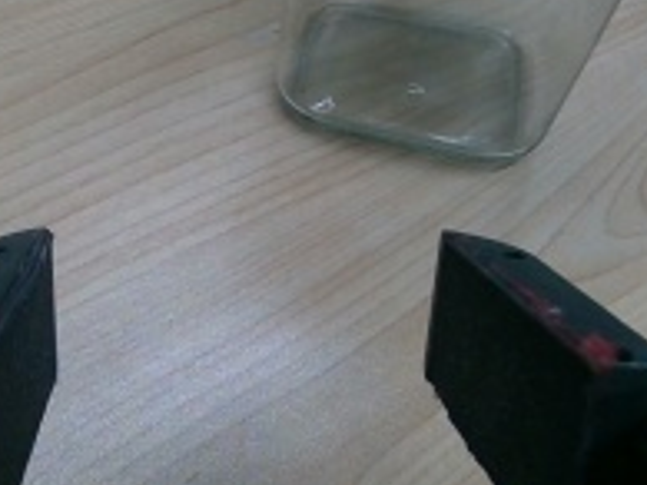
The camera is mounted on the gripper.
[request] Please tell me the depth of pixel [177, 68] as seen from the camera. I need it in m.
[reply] I'd say 0.204 metres.
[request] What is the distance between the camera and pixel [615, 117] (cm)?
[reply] 22.2 centimetres or so.
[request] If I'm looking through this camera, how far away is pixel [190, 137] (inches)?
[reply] It's about 7.3 inches away.
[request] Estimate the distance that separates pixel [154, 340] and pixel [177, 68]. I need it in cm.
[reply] I'd say 9.3 centimetres.
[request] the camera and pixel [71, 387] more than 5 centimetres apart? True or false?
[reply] true
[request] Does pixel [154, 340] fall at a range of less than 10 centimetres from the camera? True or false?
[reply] false
